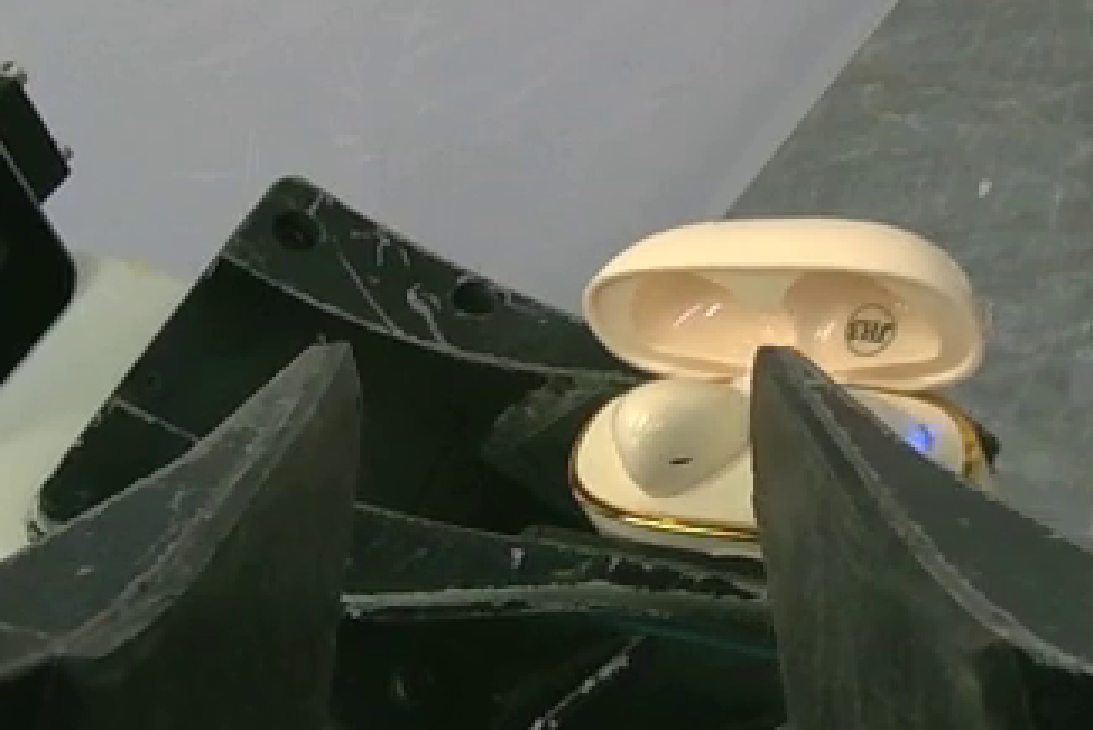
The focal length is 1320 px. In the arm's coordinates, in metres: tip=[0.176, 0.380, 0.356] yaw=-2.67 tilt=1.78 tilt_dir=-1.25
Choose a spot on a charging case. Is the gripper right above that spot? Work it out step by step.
Charging case: pixel (865, 297)
Spot straight below the gripper: (704, 530)
Offset right in the image ≈ 0.031 m
Offset up in the image ≈ 0.015 m
Image right, in the arm's axes = (cos(yaw), sin(yaw)) = (cos(-2.67), sin(-2.67)) = (-0.891, -0.454)
Image up, in the arm's axes = (-sin(yaw), cos(yaw)) = (0.454, -0.891)
Move = offset right × image right + offset up × image up = 0.031 × (-0.891, -0.454) + 0.015 × (0.454, -0.891) = (-0.021, -0.027) m
Goal = tip + move = (0.176, 0.380) + (-0.021, -0.027) = (0.155, 0.353) m
Distance to move = √((-0.021)² + (-0.027)²) = 0.034 m
Lined up (within 0.02 m)? 0.034 ≥ 0.02, so no
